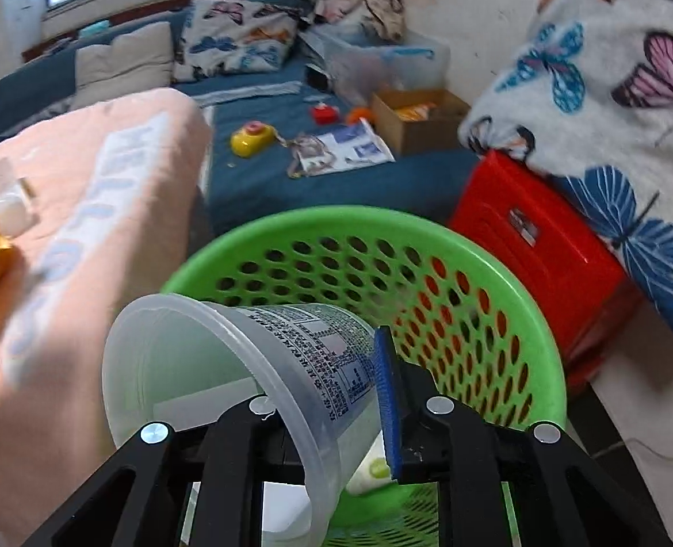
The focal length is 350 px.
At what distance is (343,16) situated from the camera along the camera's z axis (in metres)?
1.225

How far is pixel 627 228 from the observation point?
286 mm

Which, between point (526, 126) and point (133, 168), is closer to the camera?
point (133, 168)

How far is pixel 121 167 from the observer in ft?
1.103

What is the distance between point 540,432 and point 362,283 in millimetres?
257

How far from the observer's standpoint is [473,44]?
778 millimetres

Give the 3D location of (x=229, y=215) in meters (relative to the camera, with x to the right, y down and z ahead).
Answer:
(-0.239, -0.125, 0.758)

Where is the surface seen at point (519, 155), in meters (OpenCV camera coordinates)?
(0.249, -0.158, 0.417)

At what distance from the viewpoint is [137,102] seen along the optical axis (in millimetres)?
466

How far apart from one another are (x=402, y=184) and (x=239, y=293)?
2.037 ft

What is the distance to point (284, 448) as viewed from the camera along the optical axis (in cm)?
7.5

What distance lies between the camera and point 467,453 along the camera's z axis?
6.3 cm

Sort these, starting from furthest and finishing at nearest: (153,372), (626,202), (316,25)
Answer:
(316,25) → (626,202) → (153,372)

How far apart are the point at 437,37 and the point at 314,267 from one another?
3.368 feet

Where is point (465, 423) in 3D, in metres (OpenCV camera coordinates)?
(0.029, 0.035, 0.072)

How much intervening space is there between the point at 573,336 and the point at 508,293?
0.747ft

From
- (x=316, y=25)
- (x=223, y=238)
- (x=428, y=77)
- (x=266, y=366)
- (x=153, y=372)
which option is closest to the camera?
(x=266, y=366)

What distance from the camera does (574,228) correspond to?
1.141 feet

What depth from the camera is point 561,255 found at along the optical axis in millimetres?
352

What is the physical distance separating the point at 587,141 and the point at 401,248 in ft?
0.976

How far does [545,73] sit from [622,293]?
0.354 m

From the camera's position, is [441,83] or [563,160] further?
[441,83]
